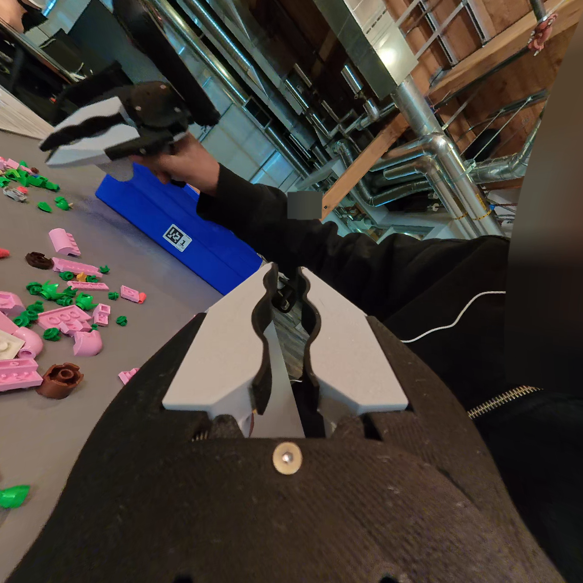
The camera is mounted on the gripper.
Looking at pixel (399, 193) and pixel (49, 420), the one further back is pixel (399, 193).
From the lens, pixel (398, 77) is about 2.15 m away.
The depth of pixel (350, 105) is 3.60 m.
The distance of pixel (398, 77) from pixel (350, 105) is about 1.69 m.
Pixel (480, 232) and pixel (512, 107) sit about 1.17 m from each other.
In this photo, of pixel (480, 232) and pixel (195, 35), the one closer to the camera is pixel (480, 232).
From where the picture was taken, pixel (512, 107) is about 2.35 m away.
